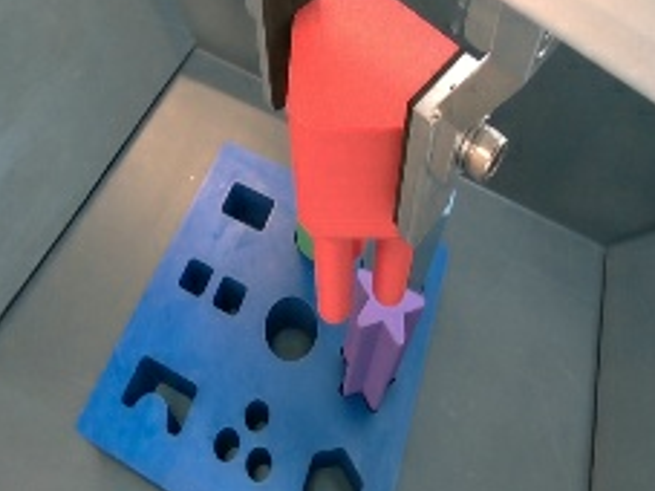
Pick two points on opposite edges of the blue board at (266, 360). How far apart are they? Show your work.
Real span ≈ 22.4 cm
Opposite edges: (146, 296), (406, 434)
Apparent span = √((406 - 146)² + (434 - 296)²) = 294 px
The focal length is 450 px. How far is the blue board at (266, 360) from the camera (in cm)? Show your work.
Distance = focal length · real span / apparent span = 450 · 22.4 / 294 = 34.3 cm
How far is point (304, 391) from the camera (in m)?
0.347
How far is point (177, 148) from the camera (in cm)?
49.7
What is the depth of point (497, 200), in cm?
49.3
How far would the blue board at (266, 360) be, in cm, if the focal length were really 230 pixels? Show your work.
Distance = focal length · real span / apparent span = 230 · 22.4 / 294 = 17.5 cm
